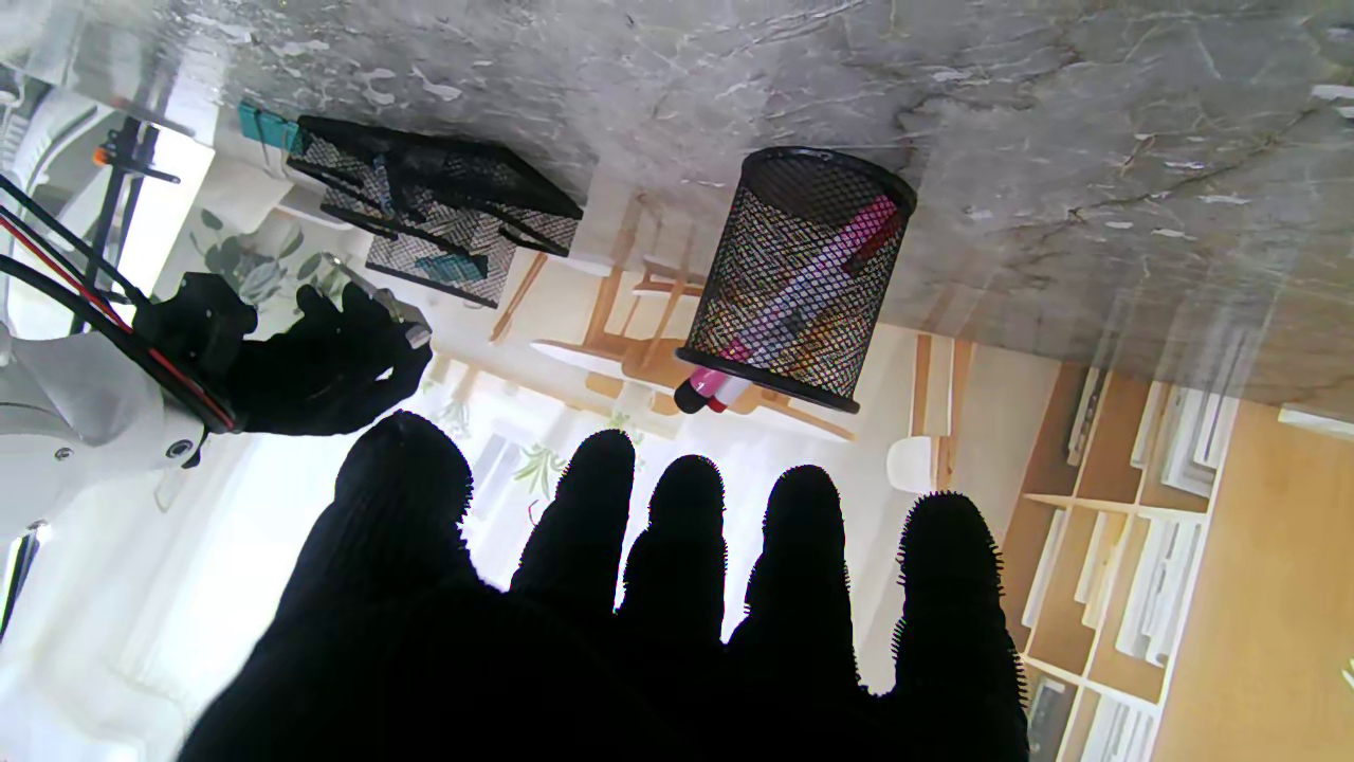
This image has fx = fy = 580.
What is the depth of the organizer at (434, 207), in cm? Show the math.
Actual size ~ 21.8 cm
Edges: (288, 160), (568, 250)
Size in the image = sqrt((568 - 288)**2 + (250 - 160)**2) = 294 px
Depth = focal length * actual size / size in the image = 580 * 21.8 / 294 = 43.0 cm
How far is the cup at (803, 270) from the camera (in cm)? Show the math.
Actual size ~ 7.8 cm
Edges: (719, 245), (883, 295)
Size in the image = sqrt((883 - 719)**2 + (295 - 245)**2) = 171 px
Depth = focal length * actual size / size in the image = 580 * 7.8 / 171 = 26.5 cm
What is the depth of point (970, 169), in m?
0.21
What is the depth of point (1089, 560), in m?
0.41
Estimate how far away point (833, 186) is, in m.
0.24
